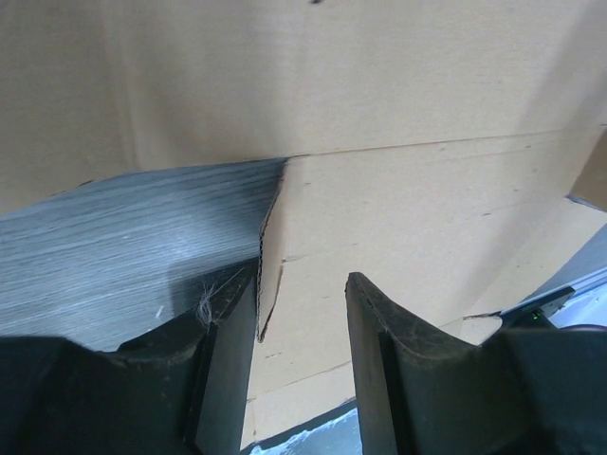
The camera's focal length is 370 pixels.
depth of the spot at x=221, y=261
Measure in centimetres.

The camera is 19.1 centimeters from the spot at x=221, y=261.

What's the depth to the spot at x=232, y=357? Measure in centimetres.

Roughly 9.9 centimeters.

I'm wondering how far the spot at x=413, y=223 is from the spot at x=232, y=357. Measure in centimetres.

approx 17.3 centimeters

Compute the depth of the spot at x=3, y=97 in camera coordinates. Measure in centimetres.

Estimated at 10.6 centimeters.

